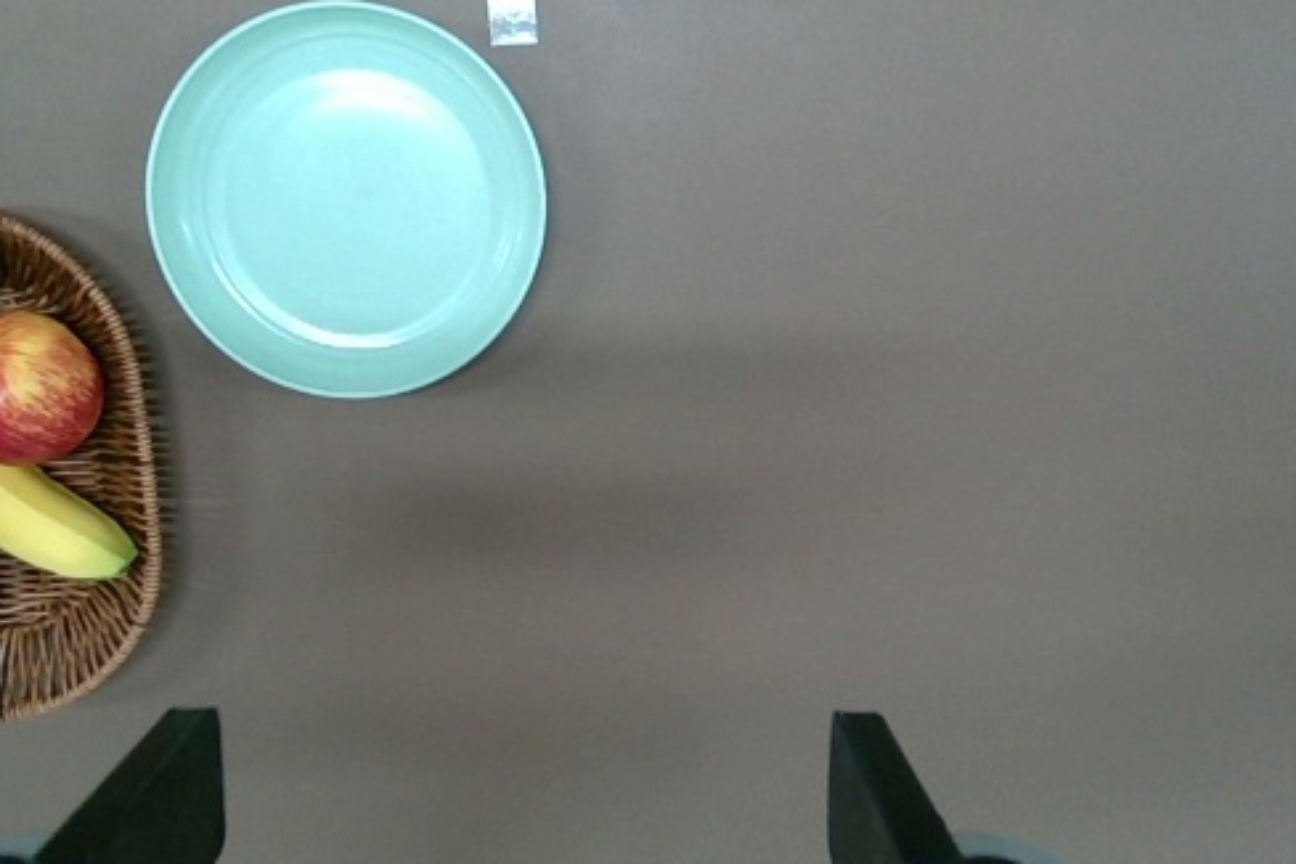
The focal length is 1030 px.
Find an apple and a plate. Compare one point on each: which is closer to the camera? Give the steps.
Apple: at (11, 388), depth ~ 47.4 cm
Plate: at (348, 173), depth ~ 53.0 cm
Comparison: 47.4 < 53.0
Closer: apple
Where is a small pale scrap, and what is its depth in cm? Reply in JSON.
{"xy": [512, 3], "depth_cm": 52.0}
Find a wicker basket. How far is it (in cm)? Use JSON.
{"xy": [51, 637], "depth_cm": 56.3}
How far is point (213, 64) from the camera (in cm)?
49.9
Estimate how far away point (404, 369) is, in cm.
53.8
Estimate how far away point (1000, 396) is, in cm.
56.8
